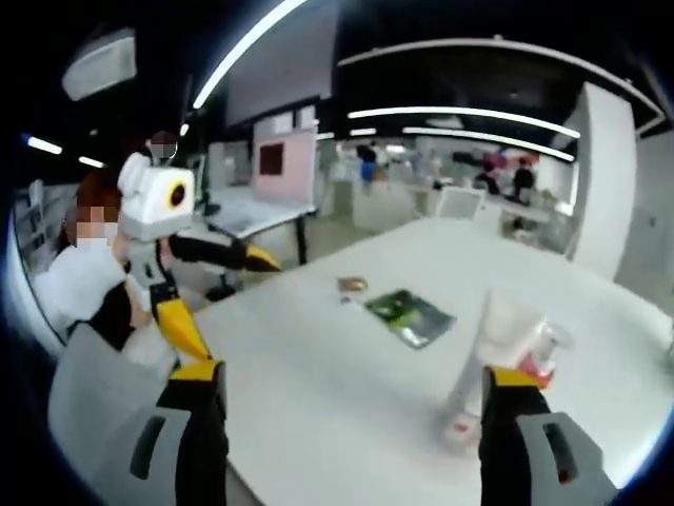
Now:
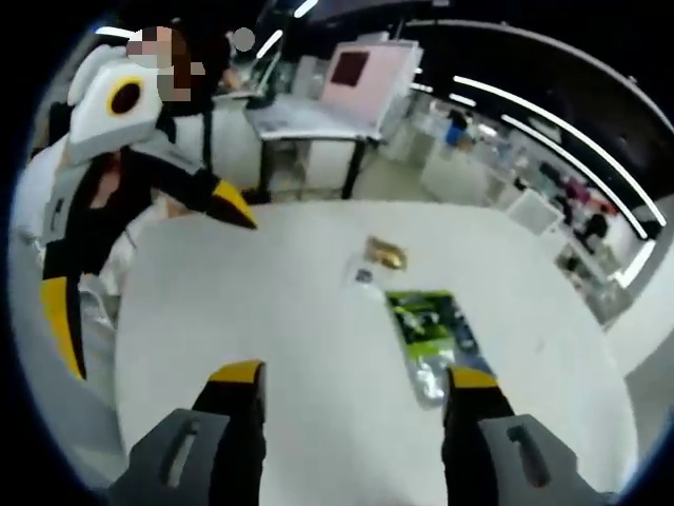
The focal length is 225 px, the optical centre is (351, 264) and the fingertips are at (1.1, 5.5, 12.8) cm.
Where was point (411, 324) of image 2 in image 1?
[386, 313]
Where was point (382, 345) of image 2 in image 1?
[374, 329]
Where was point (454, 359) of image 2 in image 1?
[424, 320]
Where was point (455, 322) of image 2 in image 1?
[414, 301]
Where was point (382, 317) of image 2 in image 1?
[367, 317]
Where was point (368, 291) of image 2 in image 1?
[351, 307]
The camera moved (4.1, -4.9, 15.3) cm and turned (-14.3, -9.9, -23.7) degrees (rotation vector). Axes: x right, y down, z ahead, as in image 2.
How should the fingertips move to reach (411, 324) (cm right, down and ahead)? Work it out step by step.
In image 1: (386, 313)
Lens distortion: small
With the camera's turn undone = (386, 313) rotated by (14.3, 9.9, 23.7) degrees = (413, 276)
Parallax in y = 276 - 324 = -48 px
Pixels from centre = 276 - 264 = 12 px
Depth = (focal length × move down - pixels from centre × move ahead) / parallax = (225 × (-4.9) - 12 × 15.3) / (-48) = (-1102.5 - 183.6) / (-48) = -1286.1 / (-48) = 26.8 cm
Right of the camera ≈ 7.5 cm
Down from the camera ≈ 7.5 cm
Offset = (right, down, depth) - fingertips = (7.5, 7.5, 26.8) - (1.1, 5.5, 12.8) = (6.4, 2.0, 14.0) cm
Is that point where the fingertips would close? no
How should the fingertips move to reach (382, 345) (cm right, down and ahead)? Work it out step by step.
In image 1: (374, 329)
Lens distortion: small
With the camera's turn undone = (374, 329) rotated by (14.3, 9.9, 23.7) degrees = (395, 285)
Parallax in y = 285 - 345 = -60 px
Pixels from centre = 285 - 264 = 21 px
Depth = (focal length × move down - pixels from centre × move ahead) / parallax = (225 × (-4.9) - 21 × 15.3) / (-60) = (-1102.5 - 321.3) / (-60) = -1423.8 / (-60) = 23.7 cm
Right of the camera ≈ 3.5 cm
Down from the camera ≈ 9.0 cm
Offset = (right, down, depth) - fingertips = (3.5, 9.0, 23.7) - (1.1, 5.5, 12.8) = (2.4, 3.5, 10.9) cm
Is that point where the fingertips would close? no
